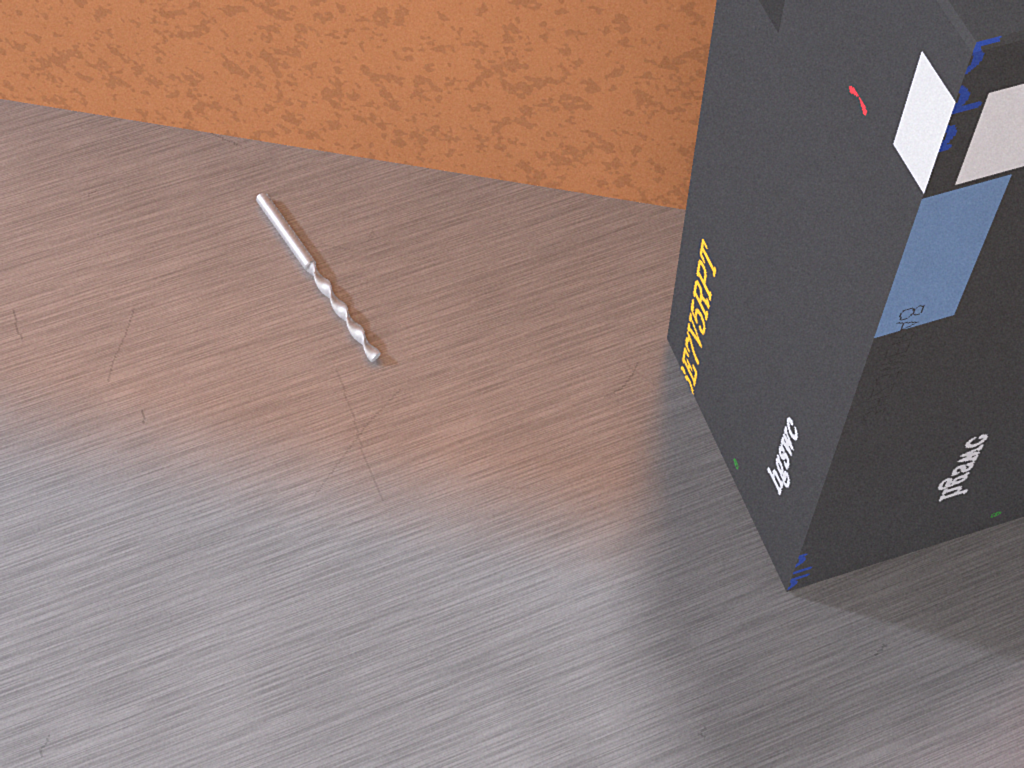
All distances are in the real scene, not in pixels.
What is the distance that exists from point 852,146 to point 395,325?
0.147m

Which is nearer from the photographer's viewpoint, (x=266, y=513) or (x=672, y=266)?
(x=266, y=513)

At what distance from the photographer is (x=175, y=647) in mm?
310

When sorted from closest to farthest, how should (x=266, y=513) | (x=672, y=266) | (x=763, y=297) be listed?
(x=763, y=297) < (x=266, y=513) < (x=672, y=266)

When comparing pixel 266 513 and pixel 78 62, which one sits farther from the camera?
pixel 78 62

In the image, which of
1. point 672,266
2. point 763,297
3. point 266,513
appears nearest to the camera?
point 763,297

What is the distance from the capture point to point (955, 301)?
238 millimetres

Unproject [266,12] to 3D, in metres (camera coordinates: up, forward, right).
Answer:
(0.081, 0.344, -0.054)

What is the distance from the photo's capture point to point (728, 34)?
0.863ft

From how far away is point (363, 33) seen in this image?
34.3 cm

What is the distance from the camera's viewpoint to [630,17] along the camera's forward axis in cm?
32.3

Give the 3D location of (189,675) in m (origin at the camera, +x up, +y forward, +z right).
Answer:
(-0.057, 0.307, -0.063)

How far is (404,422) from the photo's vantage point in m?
0.338

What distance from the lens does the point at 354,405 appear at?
341mm

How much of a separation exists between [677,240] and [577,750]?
0.125m

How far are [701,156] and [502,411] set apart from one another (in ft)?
0.253

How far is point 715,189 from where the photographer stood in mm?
291

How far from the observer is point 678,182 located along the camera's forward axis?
36.2 centimetres

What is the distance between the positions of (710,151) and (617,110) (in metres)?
0.063

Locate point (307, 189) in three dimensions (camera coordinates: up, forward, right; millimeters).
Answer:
(46, 373, -49)

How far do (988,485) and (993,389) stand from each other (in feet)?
0.136

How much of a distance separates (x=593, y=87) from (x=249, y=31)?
0.078m

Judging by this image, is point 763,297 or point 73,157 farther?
point 73,157
